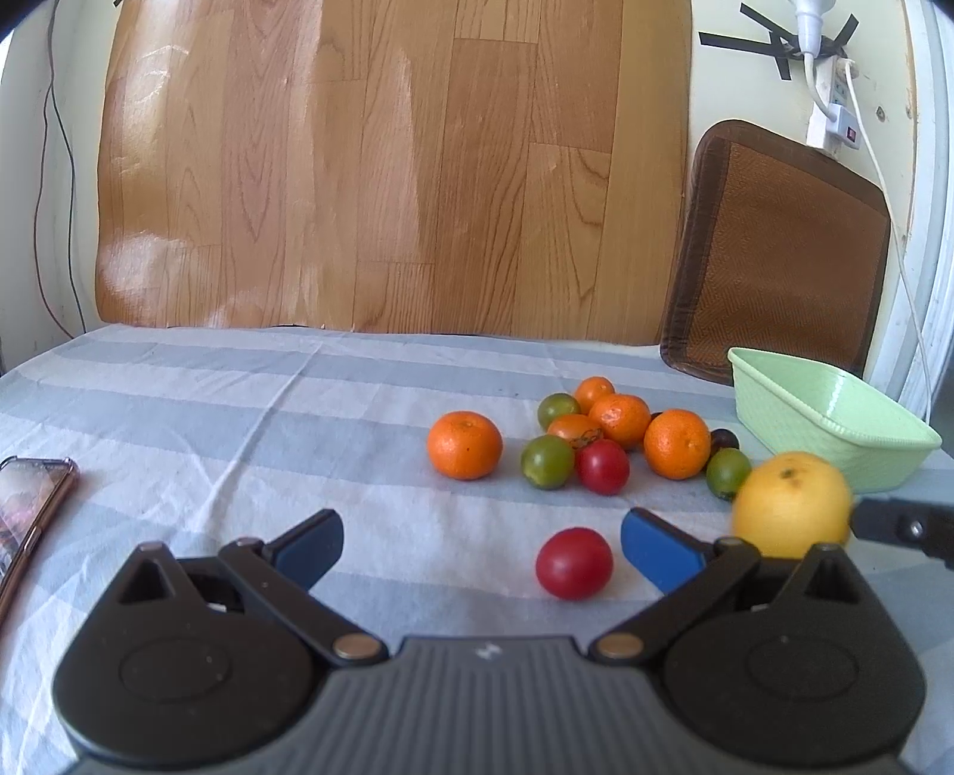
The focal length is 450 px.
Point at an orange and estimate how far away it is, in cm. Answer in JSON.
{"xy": [465, 445], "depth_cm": 22.0}
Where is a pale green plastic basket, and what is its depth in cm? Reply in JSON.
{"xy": [796, 405], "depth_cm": 24.0}
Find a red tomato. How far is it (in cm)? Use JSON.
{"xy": [574, 563], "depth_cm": 15.6}
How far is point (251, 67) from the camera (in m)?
0.337
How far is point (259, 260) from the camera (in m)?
0.448
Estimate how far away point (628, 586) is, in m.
0.172
